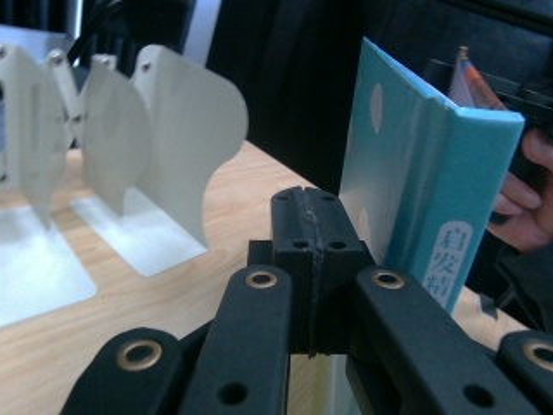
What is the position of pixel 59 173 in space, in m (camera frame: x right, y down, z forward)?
(-0.166, -0.026, 0.282)

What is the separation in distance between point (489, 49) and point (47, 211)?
4.065 ft

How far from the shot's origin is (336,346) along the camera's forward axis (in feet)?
0.284

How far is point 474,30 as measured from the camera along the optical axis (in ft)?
3.716

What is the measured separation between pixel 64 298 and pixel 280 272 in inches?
11.21

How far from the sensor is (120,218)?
0.399m

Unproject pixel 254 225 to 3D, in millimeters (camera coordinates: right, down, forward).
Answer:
(-28, 23, 480)

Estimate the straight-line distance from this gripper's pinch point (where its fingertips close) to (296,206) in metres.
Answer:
0.008

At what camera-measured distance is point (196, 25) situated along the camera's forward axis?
2.305 metres

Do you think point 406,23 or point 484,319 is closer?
point 484,319

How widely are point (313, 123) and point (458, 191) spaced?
1.511m

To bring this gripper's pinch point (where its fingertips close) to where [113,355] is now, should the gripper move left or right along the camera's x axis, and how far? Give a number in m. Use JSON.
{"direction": "left", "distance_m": 0.031}

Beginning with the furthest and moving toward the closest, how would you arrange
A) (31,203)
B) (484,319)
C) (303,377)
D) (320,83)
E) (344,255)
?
(320,83) → (484,319) → (31,203) → (303,377) → (344,255)

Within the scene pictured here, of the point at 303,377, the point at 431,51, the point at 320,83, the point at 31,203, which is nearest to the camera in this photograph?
the point at 303,377

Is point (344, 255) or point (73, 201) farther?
point (73, 201)

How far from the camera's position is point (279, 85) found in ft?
5.208

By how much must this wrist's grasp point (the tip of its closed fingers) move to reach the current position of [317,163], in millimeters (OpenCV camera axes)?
(160, -190, 1449)

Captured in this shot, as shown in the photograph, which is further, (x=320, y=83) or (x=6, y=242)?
(x=320, y=83)

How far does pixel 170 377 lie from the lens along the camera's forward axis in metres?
0.050

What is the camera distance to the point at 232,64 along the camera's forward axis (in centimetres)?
148.1

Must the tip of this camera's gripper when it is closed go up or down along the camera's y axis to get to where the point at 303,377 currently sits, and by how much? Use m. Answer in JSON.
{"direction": "down", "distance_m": 0.133}

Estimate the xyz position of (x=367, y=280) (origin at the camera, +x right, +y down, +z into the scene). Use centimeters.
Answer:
(1.8, 1.4, 7.4)

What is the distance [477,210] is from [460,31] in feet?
4.328

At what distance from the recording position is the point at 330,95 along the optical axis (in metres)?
1.476

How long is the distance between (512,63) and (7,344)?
1.295 metres

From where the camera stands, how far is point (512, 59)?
1.079 m

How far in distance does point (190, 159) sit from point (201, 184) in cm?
2.8
